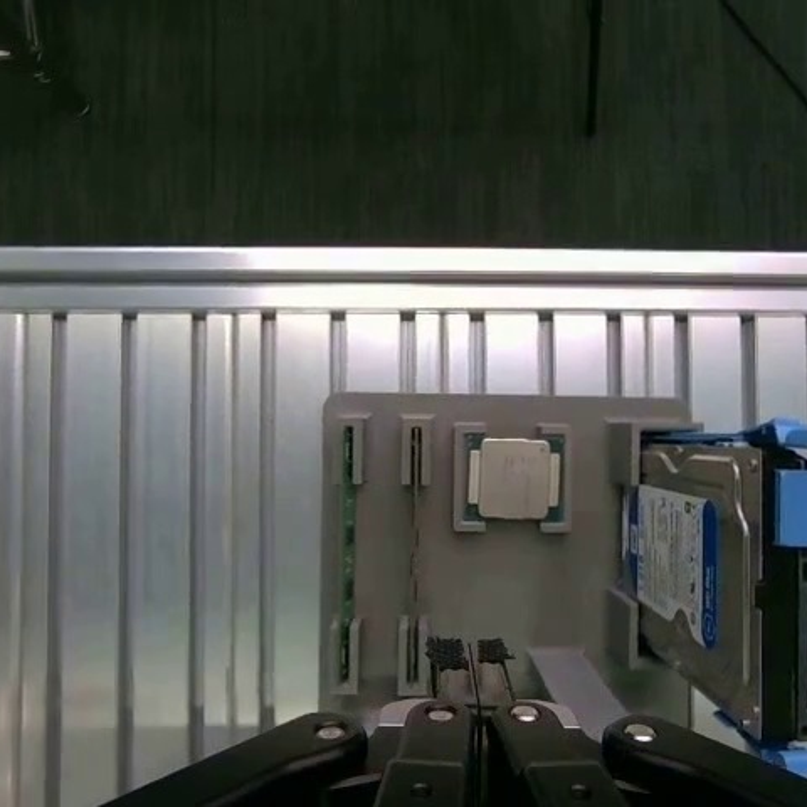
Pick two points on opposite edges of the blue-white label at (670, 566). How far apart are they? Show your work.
True size ≈ 5.8 cm
Edges: (670, 618), (672, 491)
Size in the image = √((672 - 670)² + (618 - 491)²) = 127 px
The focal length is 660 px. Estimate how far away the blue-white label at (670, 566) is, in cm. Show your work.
Distance from the camera = focal length · true size / size in the image = 660 · 5.8 / 127 = 30.1 cm
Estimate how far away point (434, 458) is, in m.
0.370
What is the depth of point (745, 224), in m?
1.269
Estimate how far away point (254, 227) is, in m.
1.223
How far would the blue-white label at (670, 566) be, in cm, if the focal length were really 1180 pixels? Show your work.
Distance from the camera = focal length · true size / size in the image = 1180 · 5.8 / 127 = 53.9 cm
